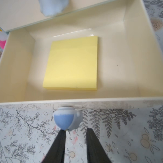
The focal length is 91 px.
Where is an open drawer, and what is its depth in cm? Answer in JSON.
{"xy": [12, 67], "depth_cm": 12.9}
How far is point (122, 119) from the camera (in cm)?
14.8
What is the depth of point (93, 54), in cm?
13.3
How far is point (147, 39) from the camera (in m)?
0.09
